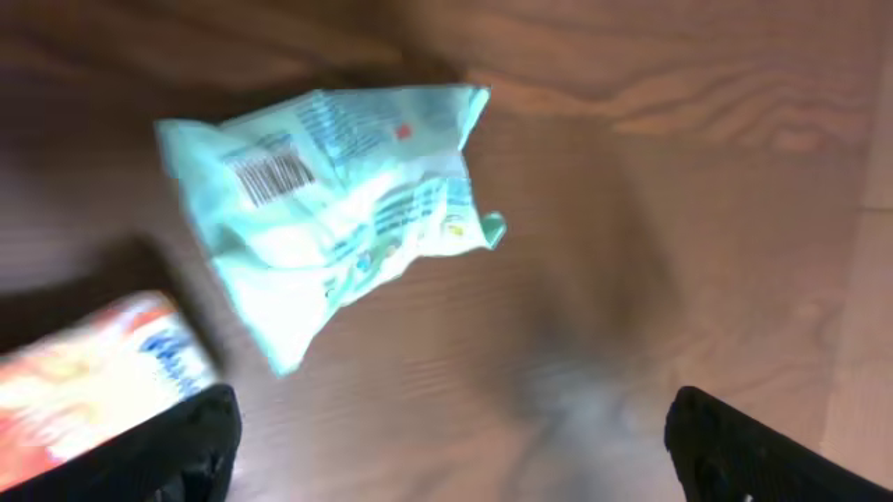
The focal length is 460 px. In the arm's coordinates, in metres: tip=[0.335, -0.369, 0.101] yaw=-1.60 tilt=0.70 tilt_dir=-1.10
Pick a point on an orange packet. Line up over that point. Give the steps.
Orange packet: at (84, 384)
Spot straight below the gripper: (318, 324)
Offset right in the picture: about -0.065 m
Offset up in the picture: about -0.010 m
Picture right, in the arm's axes = (cos(yaw), sin(yaw)) = (cos(-1.60), sin(-1.60)) = (-0.029, -1.000)
Picture up, in the arm's axes = (-sin(yaw), cos(yaw)) = (1.000, -0.029)
Move = offset right * picture right + offset up * picture up = -0.065 * (-0.029, -1.000) + (-0.010) * (1.000, -0.029) = (-0.008, 0.065) m
Target = tip + move = (0.335, -0.369) + (-0.008, 0.065) = (0.327, -0.304) m
Length of the move = sqrt((-0.008)^2 + 0.065^2) = 0.065 m
Lined up to begin with (within 0.02 m)? 0.065 >= 0.02, so no
